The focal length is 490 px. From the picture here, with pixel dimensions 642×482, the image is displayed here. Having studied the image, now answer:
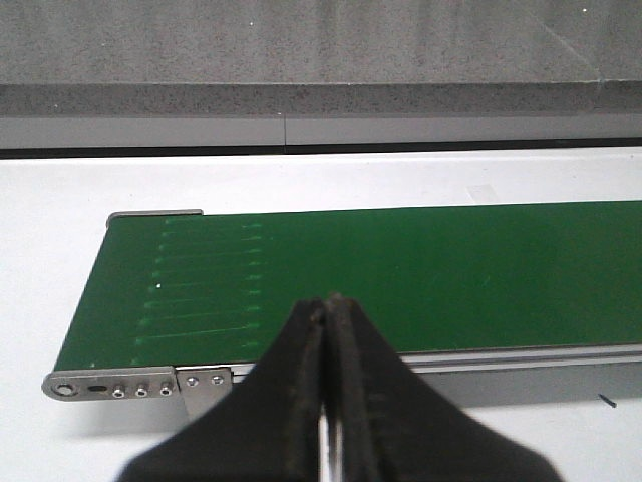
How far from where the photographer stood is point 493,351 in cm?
33.0

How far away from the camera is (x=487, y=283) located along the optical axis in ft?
1.224

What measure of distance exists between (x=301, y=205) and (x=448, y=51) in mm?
288

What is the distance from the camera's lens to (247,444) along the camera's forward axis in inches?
2.50

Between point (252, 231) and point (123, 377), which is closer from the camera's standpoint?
point (123, 377)

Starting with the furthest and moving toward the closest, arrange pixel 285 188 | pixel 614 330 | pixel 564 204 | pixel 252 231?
pixel 285 188
pixel 564 204
pixel 252 231
pixel 614 330

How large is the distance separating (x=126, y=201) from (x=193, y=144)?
116 millimetres

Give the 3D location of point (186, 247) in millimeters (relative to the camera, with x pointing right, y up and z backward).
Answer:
(-109, -23, -396)

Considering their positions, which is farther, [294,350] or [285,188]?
[285,188]

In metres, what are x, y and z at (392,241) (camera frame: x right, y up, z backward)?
(0.059, -0.019, -0.406)

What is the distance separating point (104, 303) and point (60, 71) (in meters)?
0.342

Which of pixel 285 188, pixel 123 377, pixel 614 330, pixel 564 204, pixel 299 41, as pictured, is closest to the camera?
pixel 123 377

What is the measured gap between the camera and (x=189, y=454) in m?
0.061

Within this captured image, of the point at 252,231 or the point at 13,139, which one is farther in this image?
the point at 13,139

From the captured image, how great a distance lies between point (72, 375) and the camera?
12.08 inches

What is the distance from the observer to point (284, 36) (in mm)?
666

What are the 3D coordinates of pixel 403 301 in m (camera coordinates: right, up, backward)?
(0.060, -0.060, -0.358)

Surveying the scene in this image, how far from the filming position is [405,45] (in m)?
0.651

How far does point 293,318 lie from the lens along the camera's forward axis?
0.105 m

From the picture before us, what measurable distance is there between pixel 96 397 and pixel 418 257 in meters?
0.247

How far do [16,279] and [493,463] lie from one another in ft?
1.620

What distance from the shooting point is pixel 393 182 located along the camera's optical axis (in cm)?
58.7

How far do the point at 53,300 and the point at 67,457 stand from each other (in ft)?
0.487
